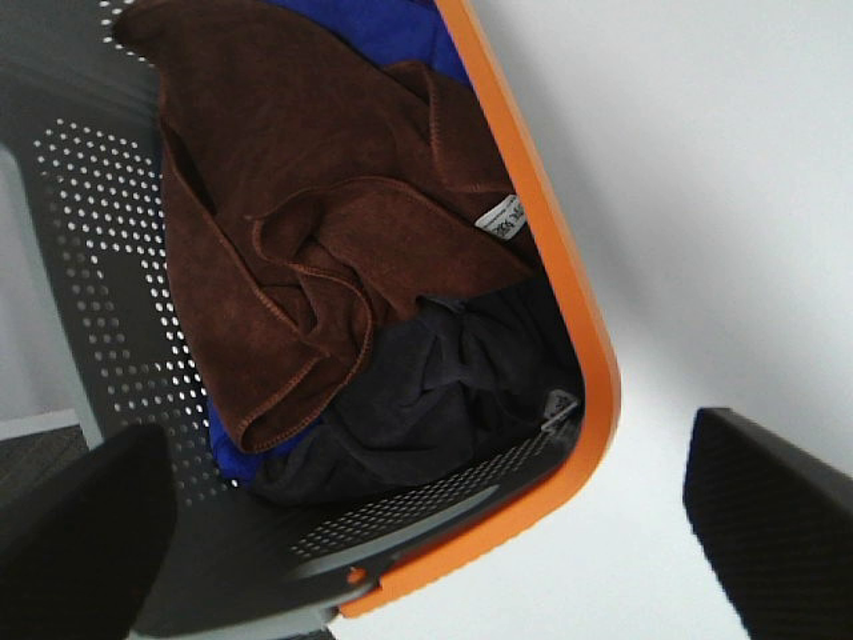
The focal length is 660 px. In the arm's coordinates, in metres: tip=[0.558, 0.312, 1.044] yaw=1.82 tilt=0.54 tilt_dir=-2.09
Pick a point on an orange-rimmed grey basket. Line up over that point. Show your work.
Orange-rimmed grey basket: pixel (537, 199)
Spot straight below the gripper: (612, 345)
Offset right in the image ≈ -0.006 m
Offset up in the image ≈ 0.066 m
Image right, in the arm's axes = (cos(yaw), sin(yaw)) = (cos(1.82), sin(1.82)) = (-0.247, 0.969)
Image up, in the arm's axes = (-sin(yaw), cos(yaw)) = (-0.969, -0.247)
Move = offset right * image right + offset up * image up = -0.006 * (-0.247, 0.969) + 0.066 * (-0.969, -0.247) = (-0.062, -0.022) m
New position = tip + move = (0.558, 0.312) + (-0.062, -0.022) = (0.496, 0.290) m
Length of the move = sqrt((-0.062)^2 + (-0.022)^2) = 0.066 m
Lined up before the move (within 0.02 m)? 0.066 >= 0.02, so no
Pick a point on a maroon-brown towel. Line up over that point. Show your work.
Maroon-brown towel: pixel (307, 226)
Spot straight below the gripper: (612, 345)
Offset right in the image ≈ -0.159 m
Offset up in the image ≈ 0.068 m
Image right, in the arm's axes = (cos(yaw), sin(yaw)) = (cos(1.82), sin(1.82)) = (-0.247, 0.969)
Image up, in the arm's axes = (-sin(yaw), cos(yaw)) = (-0.969, -0.247)
Move = offset right * image right + offset up * image up = -0.159 * (-0.247, 0.969) + 0.068 * (-0.969, -0.247) = (-0.027, -0.171) m
New position = tip + move = (0.558, 0.312) + (-0.027, -0.171) = (0.531, 0.141) m
Length of the move = sqrt((-0.027)^2 + (-0.171)^2) = 0.173 m
Lined up before the move (within 0.02 m)? 0.173 >= 0.02, so no
